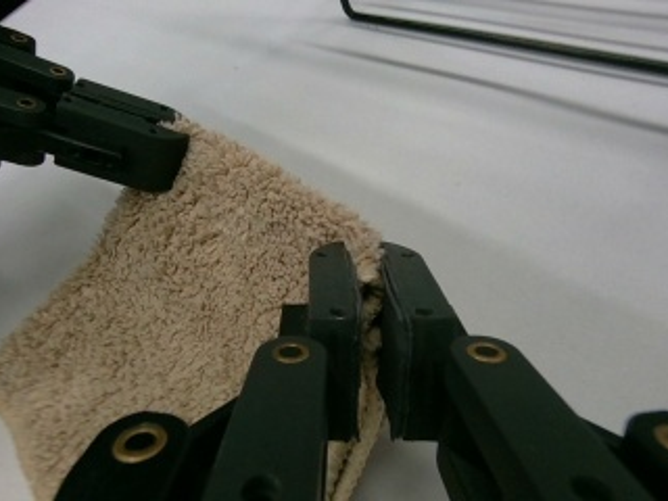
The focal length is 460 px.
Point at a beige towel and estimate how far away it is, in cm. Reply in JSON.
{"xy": [140, 339], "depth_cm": 15.7}
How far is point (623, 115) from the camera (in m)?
0.161
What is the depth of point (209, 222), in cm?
15.4
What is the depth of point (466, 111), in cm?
18.5
